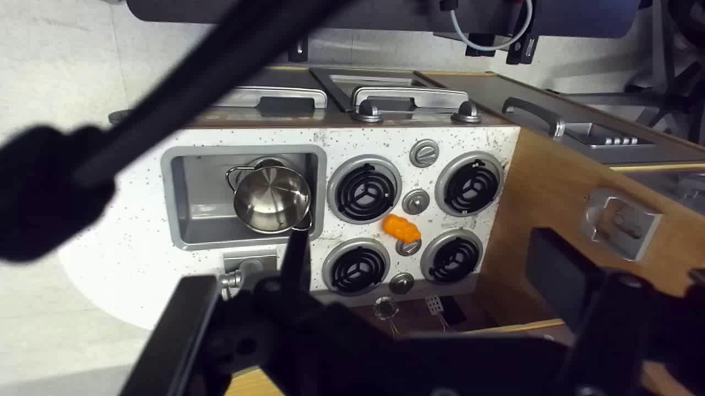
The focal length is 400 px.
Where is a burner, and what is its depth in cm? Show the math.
Position in the image: (365, 180)
Opposite edges: (328, 187), (399, 191)
Apparent span = √((399 − 328)² + (191 − 187)²) = 71 px
True span ≈ 12.5 cm
Distance from the camera = focal length × true span / apparent span = 400 × 12.5 / 71 = 70.4 cm
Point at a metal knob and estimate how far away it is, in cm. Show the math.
Position in the image: (424, 150)
Opposite edges: (410, 153), (438, 153)
Apparent span = 438 − 410 = 28 px
True span ≈ 5.0 cm
Distance from the camera = focal length × true span / apparent span = 400 × 5.0 / 28 = 71.4 cm
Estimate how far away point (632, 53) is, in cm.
144.8
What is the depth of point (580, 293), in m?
0.128
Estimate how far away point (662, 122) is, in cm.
148.0
